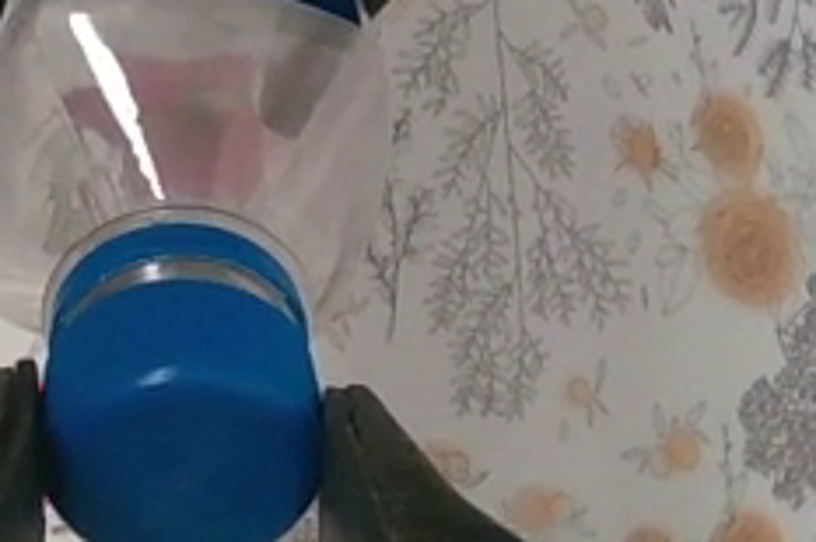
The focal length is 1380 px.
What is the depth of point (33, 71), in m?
0.170
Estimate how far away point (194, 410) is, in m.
0.136
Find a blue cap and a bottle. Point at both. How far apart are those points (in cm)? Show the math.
Blue cap: pixel (180, 372), depth: about 13.5 cm
Bottle: pixel (180, 134), depth: about 16.4 cm
Difference across the image: about 2.5 cm
Depth difference = 16.4 - 13.5 = 2.9 cm
Distance = sqrt(difference across the image^2 + depth difference^2) = sqrt(2.5^2 + 2.9^2) = 3.8 cm
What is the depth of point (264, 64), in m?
0.169
